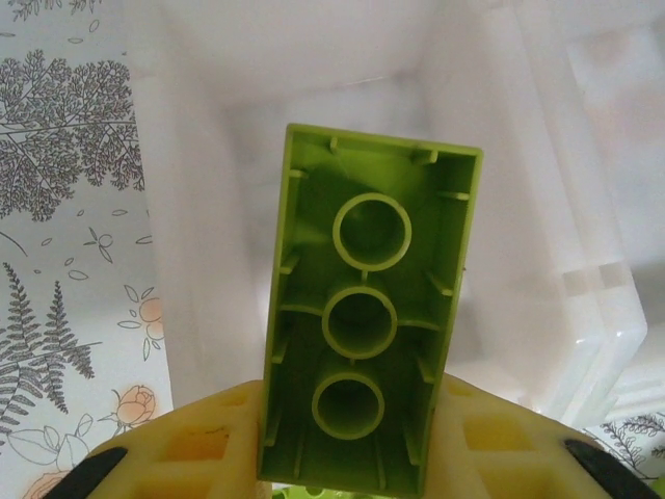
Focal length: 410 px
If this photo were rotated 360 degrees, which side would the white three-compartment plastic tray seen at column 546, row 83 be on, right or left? right
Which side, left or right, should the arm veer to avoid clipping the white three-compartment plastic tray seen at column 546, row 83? left
